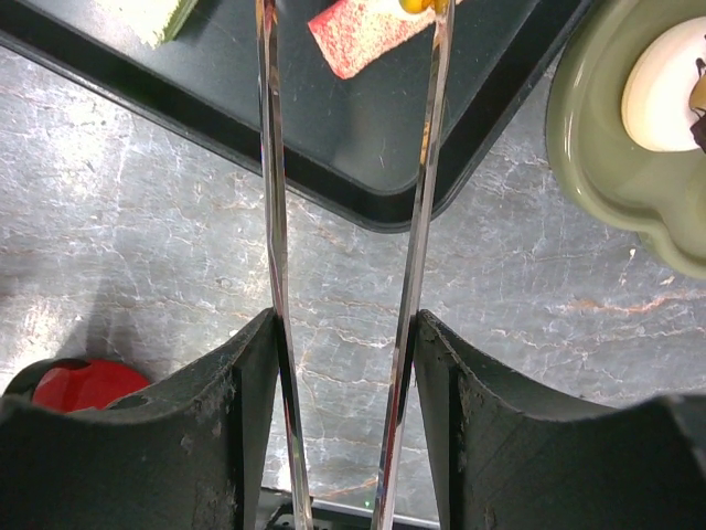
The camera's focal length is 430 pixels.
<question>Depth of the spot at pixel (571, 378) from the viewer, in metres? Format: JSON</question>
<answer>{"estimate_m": 0.368}</answer>
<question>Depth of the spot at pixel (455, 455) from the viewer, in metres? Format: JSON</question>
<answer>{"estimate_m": 0.091}</answer>
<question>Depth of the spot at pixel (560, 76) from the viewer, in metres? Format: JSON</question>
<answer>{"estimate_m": 0.235}</answer>
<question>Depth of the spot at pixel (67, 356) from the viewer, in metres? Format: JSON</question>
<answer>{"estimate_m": 0.287}</answer>
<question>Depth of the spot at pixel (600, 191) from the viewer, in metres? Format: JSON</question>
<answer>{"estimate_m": 0.267}</answer>
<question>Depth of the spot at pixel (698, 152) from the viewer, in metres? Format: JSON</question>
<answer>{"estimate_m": 0.270}</answer>
